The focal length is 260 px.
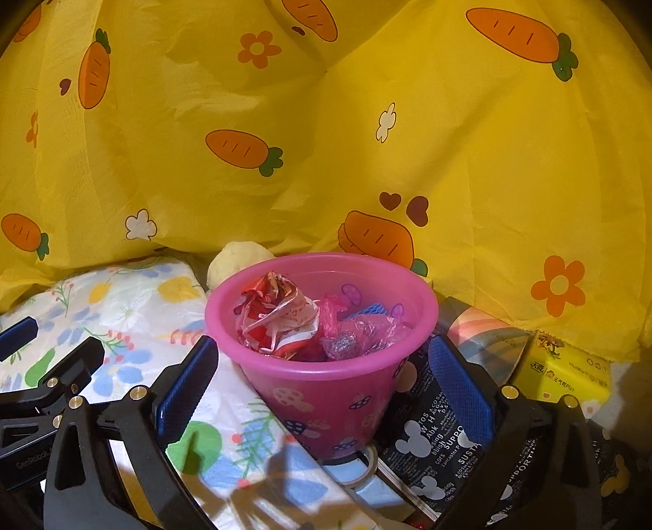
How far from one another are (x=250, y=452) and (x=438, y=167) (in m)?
0.411

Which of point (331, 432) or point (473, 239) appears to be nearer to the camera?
point (331, 432)

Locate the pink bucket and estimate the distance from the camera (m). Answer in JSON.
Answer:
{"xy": [324, 396], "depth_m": 0.190}

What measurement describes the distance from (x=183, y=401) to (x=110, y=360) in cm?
28.3

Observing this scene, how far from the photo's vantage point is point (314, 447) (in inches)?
9.90

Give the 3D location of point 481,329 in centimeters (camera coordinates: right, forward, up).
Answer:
(20.7, 28.8, -8.4)

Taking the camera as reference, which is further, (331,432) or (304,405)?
(331,432)

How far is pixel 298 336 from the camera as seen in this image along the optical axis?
22.7cm

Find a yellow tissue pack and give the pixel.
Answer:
[565, 375]

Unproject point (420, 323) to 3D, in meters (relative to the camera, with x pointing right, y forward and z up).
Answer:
(0.082, 0.208, -0.051)

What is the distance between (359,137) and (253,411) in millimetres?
447

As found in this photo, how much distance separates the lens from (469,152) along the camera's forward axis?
287mm

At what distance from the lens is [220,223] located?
502 millimetres

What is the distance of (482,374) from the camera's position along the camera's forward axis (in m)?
0.074

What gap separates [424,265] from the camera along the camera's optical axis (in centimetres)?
41.0

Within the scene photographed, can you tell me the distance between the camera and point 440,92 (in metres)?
0.274

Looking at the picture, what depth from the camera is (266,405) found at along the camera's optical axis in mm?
216

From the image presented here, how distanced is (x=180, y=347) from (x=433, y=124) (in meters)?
0.453

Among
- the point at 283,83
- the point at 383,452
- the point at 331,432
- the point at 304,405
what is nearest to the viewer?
the point at 304,405

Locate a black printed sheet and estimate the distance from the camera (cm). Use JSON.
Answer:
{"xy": [432, 445], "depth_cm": 28.2}

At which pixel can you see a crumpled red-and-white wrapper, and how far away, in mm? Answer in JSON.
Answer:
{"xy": [274, 321], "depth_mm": 215}
